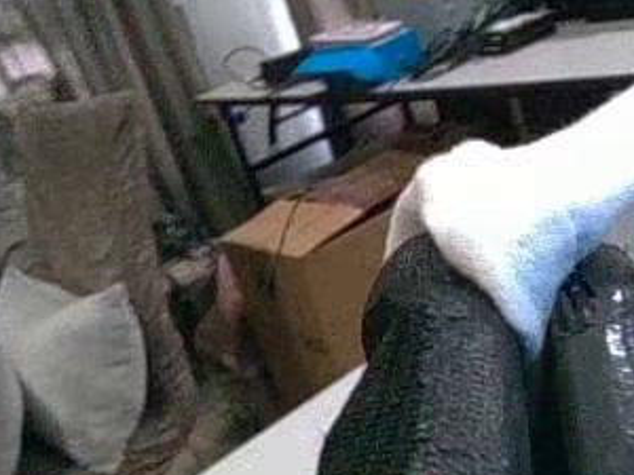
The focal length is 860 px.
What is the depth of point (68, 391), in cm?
107.2
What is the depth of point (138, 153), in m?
1.160
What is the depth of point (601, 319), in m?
0.071
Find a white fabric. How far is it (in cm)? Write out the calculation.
Position in the image: (75, 349)
Edges: (55, 446), (78, 298)
Span in the image = √((78 - 55)² + (446 - 298)²) = 150 px
True span ≈ 18.6 cm
Distance from the camera = focal length × true span / span in the image = 860 × 18.6 / 150 = 106.6 cm
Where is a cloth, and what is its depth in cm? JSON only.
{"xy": [514, 216], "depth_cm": 7.6}
